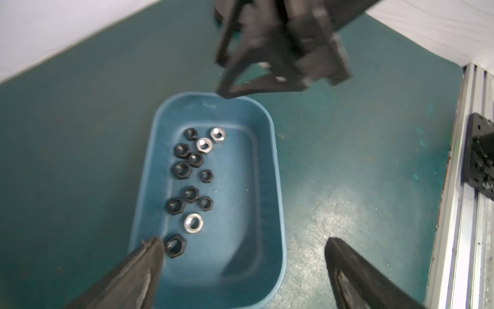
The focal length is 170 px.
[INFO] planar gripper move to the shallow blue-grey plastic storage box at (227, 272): Left: 22 mm, down: 148 mm.
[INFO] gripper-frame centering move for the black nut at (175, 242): Left: 90 mm, down: 117 mm.
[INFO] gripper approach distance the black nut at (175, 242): 89 mm.
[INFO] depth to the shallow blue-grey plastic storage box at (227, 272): 226 mm.
